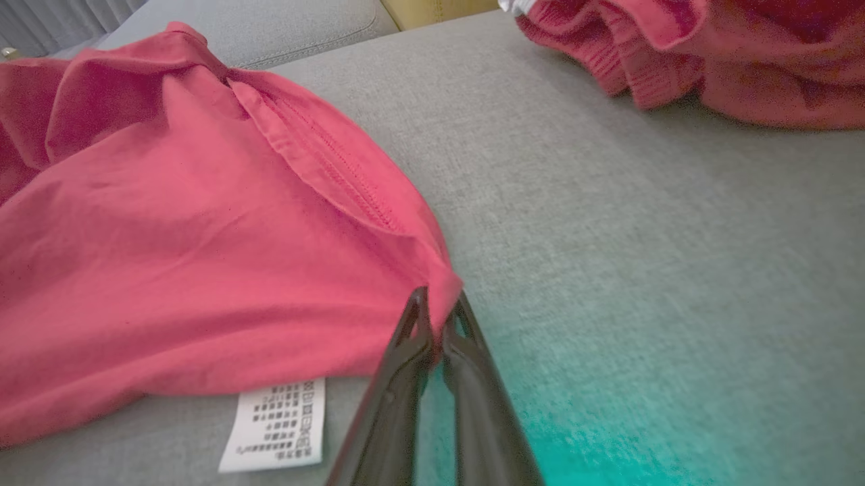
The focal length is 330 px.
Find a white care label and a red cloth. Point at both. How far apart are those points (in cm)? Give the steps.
White care label: pixel (276, 425), depth: about 8.9 cm
Red cloth: pixel (202, 250), depth: about 12.2 cm
Difference in the image plane: about 6.6 cm
Depth difference = 12.2 - 8.9 = 3.3 cm
Straight-line distance = sqrt(difference in the image plane^2 + depth difference^2) = sqrt(6.6^2 + 3.3^2) = 7.4 cm
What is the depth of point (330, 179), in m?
0.131
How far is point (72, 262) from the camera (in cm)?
12.3
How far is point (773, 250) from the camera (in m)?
0.101
